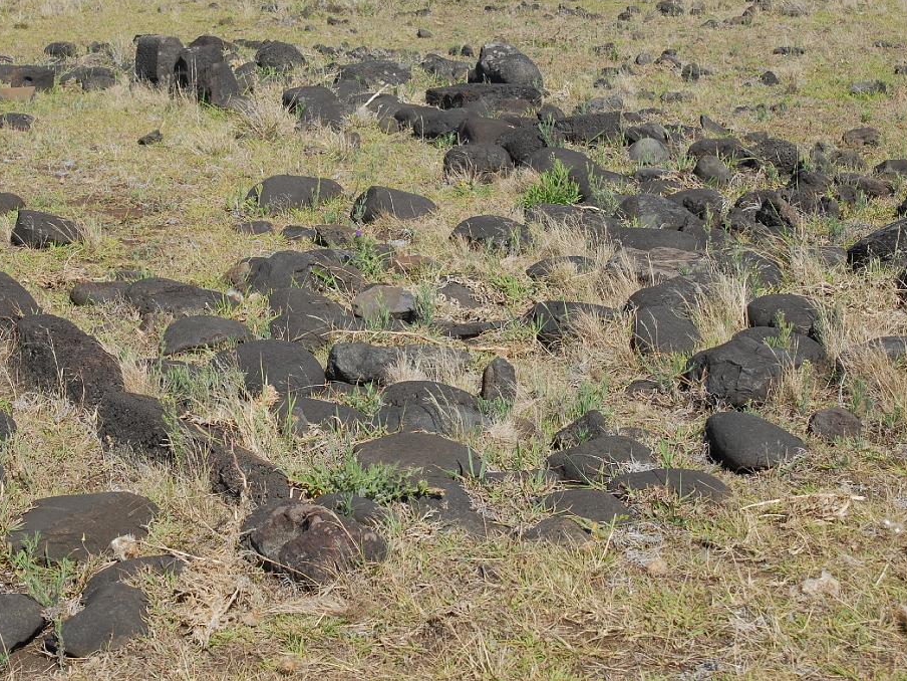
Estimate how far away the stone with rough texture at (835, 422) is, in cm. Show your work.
Edge pixels: (807, 428), (861, 423)
Real size ~ 22.5 cm
Size in the image = sqrt((861 - 807)**2 + (428 - 423)**2) = 54 px
Focal length ~ 1160 px
Distance from the camera = focal length * real size / size in the image = 1160 * 22.5 / 54 = 483.3 cm
